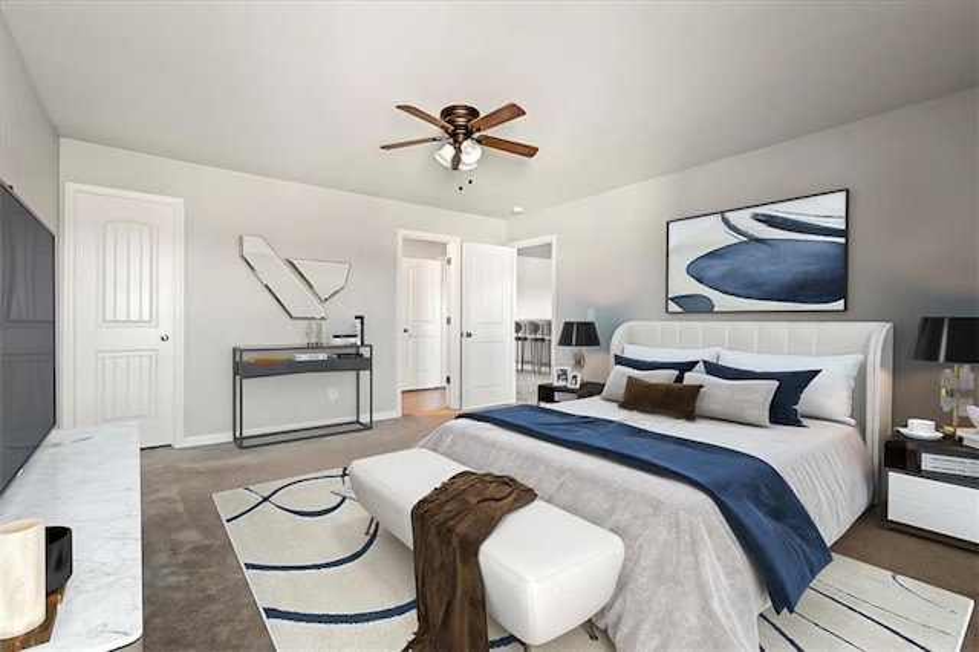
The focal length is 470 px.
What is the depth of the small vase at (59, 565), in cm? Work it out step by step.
Endpoints: (59, 525), (59, 592)
True size ≈ 14.0 cm
Size in the image = 592 - 525 = 67 px
Depth = focal length × true size / size in the image = 470 × 14.0 / 67 = 98.2 cm
